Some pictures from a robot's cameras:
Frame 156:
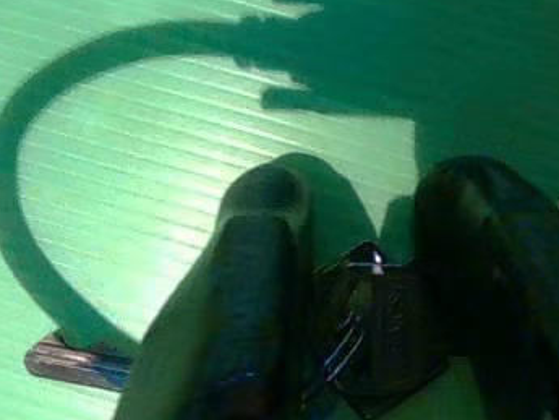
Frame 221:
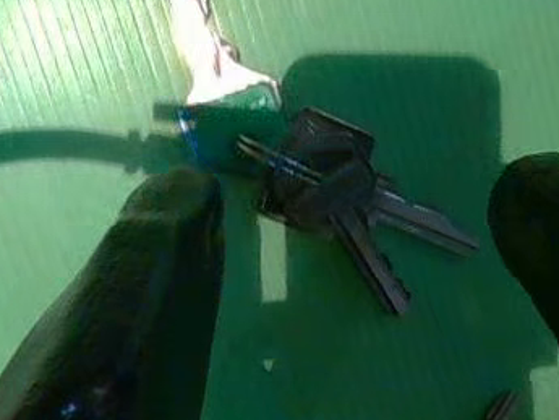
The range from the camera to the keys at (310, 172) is 0.132 m.
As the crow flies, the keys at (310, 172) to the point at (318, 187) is 0.003 m.
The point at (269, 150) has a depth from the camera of 0.131 m.
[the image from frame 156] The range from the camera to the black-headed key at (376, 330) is 0.094 m.
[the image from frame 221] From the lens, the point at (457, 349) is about 0.150 m away.
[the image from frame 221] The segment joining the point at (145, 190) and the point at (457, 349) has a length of 0.092 m.
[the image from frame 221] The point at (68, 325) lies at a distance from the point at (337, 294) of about 0.085 m.
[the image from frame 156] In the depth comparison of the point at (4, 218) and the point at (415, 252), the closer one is the point at (415, 252).
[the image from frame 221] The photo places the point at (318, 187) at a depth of 0.132 m.
